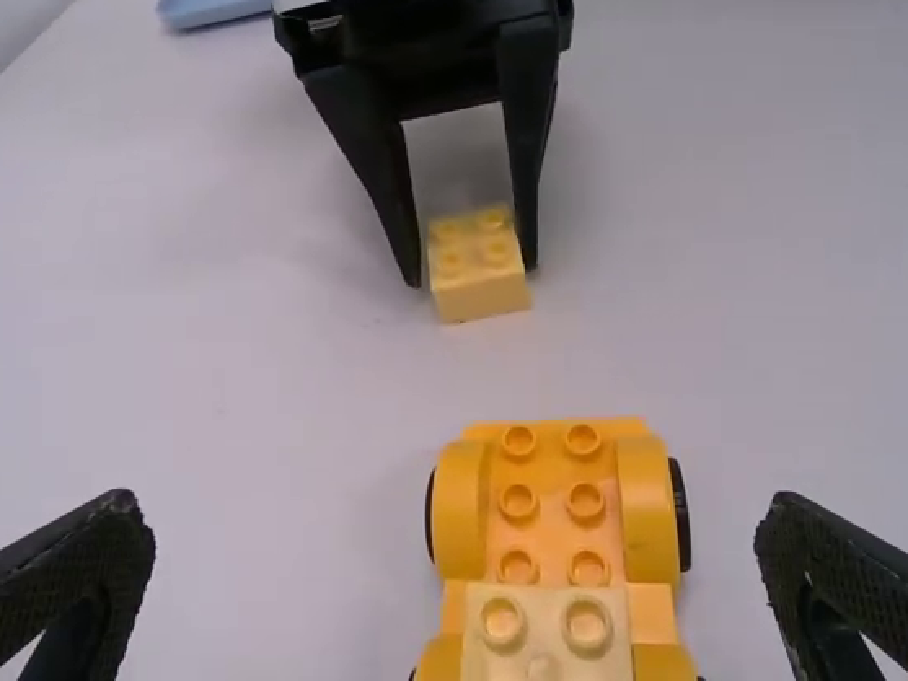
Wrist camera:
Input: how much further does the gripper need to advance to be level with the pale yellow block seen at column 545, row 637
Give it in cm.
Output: 1.0cm
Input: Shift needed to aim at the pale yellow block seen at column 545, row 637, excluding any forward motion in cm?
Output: Right 1.8cm; down 4.0cm
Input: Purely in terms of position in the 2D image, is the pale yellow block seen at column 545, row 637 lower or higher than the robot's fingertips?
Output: Lower
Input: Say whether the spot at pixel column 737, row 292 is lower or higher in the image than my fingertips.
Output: Higher
